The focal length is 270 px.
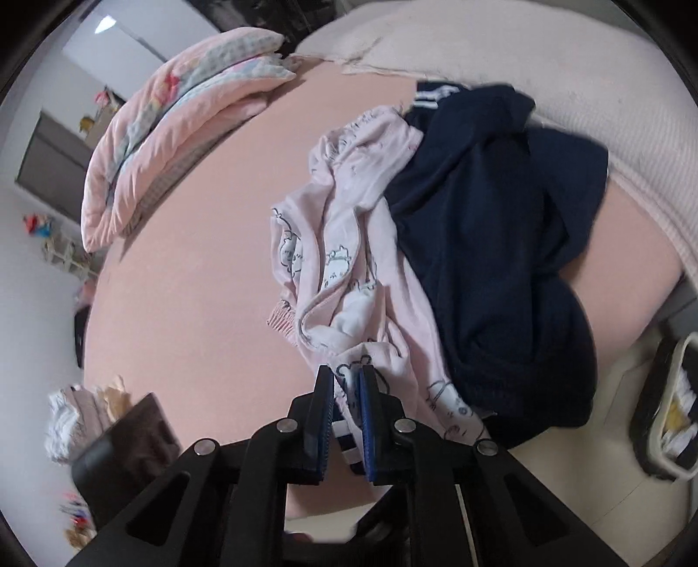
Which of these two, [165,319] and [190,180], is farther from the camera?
[190,180]

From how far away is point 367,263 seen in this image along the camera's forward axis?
0.173 meters

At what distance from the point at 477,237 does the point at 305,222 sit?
128 millimetres

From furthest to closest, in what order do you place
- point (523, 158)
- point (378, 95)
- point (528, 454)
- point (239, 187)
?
point (239, 187)
point (378, 95)
point (523, 158)
point (528, 454)

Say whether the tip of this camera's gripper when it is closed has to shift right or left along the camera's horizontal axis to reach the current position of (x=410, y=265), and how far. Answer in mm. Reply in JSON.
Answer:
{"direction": "right", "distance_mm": 37}

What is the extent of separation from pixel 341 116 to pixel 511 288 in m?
0.375

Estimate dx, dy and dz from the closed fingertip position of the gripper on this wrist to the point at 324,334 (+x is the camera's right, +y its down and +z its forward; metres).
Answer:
(-0.014, -0.020, 0.015)

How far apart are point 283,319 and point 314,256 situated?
7.3cm

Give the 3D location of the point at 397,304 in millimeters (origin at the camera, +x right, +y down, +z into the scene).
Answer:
(28, 1, 151)

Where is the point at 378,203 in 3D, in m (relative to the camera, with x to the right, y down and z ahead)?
(0.022, -0.073, 0.188)

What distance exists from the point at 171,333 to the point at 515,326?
405mm

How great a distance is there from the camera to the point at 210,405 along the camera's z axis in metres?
0.246

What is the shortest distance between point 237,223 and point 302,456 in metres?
0.348

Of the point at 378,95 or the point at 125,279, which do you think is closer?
the point at 378,95

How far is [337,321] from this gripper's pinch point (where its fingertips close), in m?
0.034

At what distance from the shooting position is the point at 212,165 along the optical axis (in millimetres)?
531

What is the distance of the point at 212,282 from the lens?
31.9 centimetres

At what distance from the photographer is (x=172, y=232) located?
488 mm

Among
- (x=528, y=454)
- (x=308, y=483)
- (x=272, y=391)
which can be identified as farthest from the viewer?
(x=272, y=391)

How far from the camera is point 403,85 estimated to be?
31.9 cm

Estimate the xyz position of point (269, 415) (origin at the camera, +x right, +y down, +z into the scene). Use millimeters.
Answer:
(-67, 96, 210)

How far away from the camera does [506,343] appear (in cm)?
12.1

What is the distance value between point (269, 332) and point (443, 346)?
16.1cm

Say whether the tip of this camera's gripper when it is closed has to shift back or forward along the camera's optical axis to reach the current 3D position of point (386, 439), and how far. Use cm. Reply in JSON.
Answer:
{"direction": "back", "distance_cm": 5.5}

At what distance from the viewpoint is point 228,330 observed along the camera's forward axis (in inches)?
10.61

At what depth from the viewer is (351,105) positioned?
1.150ft
